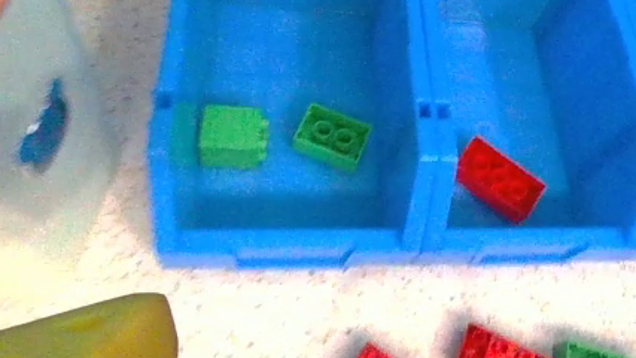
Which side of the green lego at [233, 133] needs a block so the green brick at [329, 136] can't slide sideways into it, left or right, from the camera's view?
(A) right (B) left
A
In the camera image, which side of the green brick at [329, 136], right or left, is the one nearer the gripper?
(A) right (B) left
A
